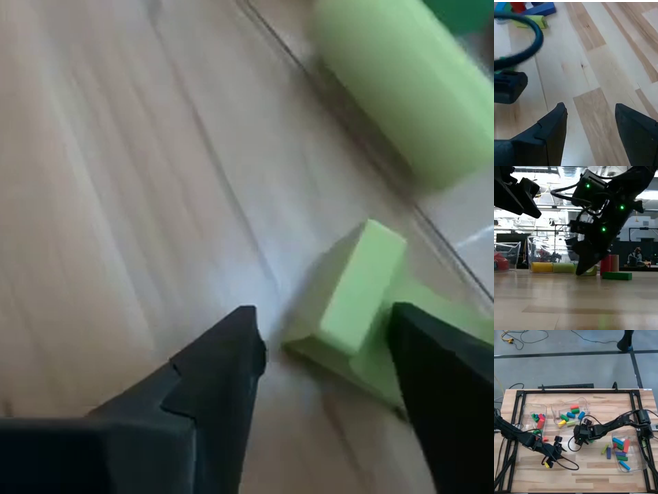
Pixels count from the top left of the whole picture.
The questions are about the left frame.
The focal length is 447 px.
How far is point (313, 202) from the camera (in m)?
0.131
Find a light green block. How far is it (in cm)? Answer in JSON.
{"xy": [352, 291], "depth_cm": 9.6}
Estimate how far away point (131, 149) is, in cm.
12.3
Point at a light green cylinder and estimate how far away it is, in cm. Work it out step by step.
Position in the image: (417, 91)
Edge pixels: (365, 112), (455, 40)
Span in pixels = √((455 − 365)² + (112 − 40)²) = 115 px
True span ≈ 3.0 cm
Depth = focal length × true span / span in pixels = 447 × 3.0 / 115 = 11.7 cm
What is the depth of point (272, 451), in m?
0.109
